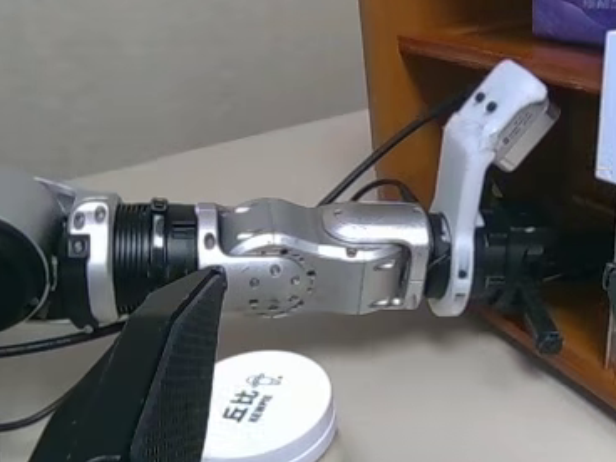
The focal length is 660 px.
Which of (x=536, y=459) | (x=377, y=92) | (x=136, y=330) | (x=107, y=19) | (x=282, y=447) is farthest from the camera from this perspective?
(x=107, y=19)

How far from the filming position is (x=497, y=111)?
11.81 inches

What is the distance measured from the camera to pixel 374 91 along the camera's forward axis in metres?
0.413

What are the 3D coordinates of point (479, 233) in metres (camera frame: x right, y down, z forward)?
(0.087, 0.001, 0.329)

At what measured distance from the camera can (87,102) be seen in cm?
98.3

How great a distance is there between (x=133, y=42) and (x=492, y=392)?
0.801 meters

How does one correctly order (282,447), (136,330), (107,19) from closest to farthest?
(136,330) → (282,447) → (107,19)

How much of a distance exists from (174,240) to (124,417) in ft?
0.820

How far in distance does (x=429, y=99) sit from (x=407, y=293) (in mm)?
150

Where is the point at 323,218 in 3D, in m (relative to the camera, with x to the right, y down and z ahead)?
(0.009, -0.006, 0.335)

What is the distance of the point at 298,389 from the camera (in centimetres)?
22.6

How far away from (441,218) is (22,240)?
0.192 metres

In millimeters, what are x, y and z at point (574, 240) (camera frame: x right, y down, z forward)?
(143, 5, 340)

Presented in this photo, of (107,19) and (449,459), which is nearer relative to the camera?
(449,459)

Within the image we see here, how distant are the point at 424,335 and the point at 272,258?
13.4 centimetres

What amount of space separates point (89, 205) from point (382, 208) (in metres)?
0.143

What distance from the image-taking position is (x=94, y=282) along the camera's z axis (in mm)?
309

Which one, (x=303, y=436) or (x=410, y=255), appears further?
(x=410, y=255)

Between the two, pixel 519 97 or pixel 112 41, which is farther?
pixel 112 41

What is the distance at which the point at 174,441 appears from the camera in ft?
0.271

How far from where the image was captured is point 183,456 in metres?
0.086

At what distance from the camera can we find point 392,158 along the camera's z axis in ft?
1.405

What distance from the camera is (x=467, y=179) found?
30.9 cm
